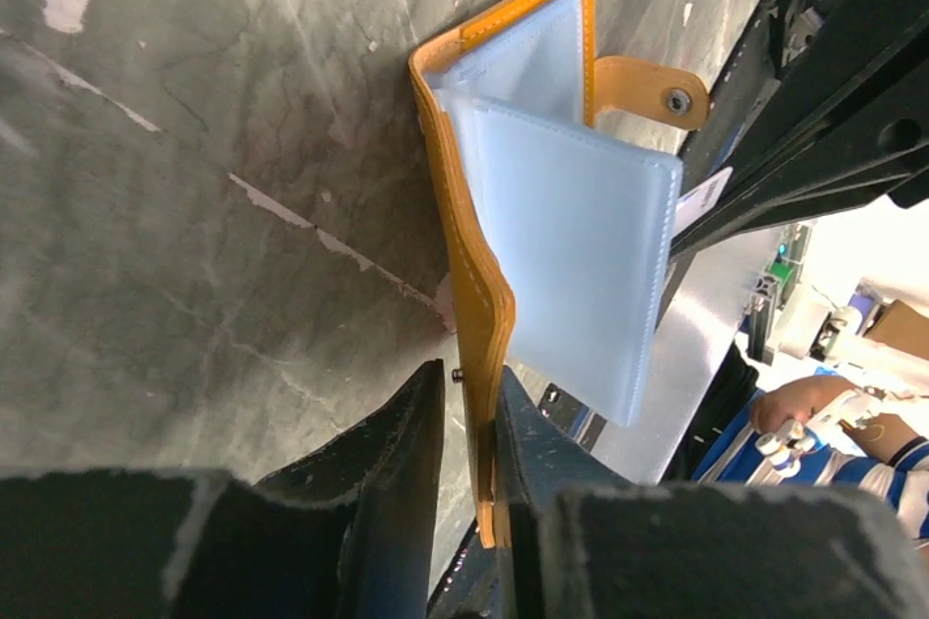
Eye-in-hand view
(1) How far are the tips of the gripper jaws from the white credit card at [698, 200]?
A: 9.2 cm
B: 18.6 cm
C: 37.3 cm
Solution: A
(2) The card holder at [555, 194] — depth?
A: 13.6 cm
B: 24.6 cm
C: 80.1 cm
D: 44.4 cm
Solution: A
(3) am I lined up on the card holder at [555, 194] to within 2 cm
A: No
B: Yes
Solution: A
